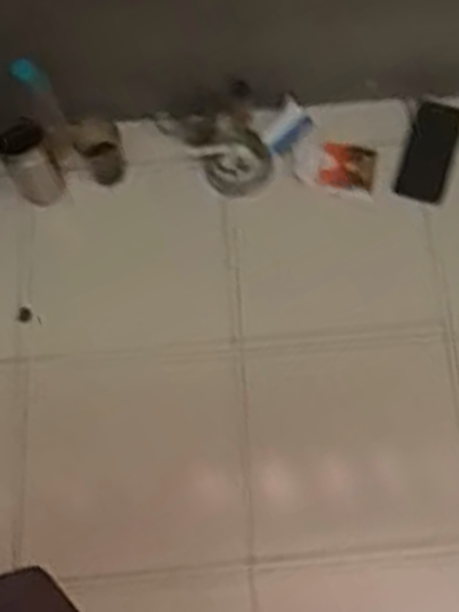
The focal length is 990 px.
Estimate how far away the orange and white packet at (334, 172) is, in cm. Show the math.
Edge pixels: (291, 161), (377, 172)
Actual size ≈ 12.9 cm
Size in the image = √((377 − 291)² + (172 − 161)²) = 87 px
Depth = focal length × actual size ÷ size in the image = 990 × 12.9 ÷ 87 = 146.8 cm
